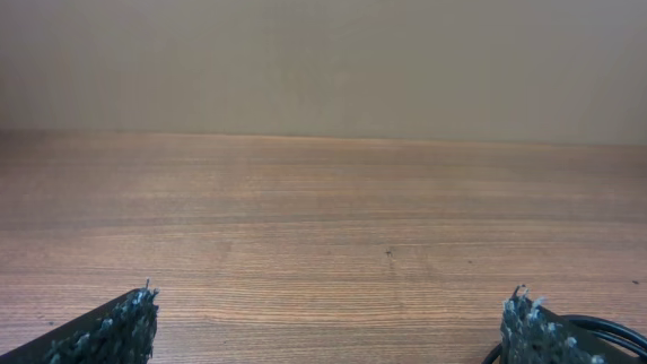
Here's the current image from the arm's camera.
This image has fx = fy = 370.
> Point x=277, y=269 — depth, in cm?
35.1 cm.
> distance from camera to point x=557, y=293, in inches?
13.1 in.
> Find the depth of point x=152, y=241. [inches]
15.0 in.
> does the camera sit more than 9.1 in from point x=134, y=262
Yes.
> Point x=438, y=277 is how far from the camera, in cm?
34.7 cm.
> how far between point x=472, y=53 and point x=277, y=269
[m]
0.447 m.
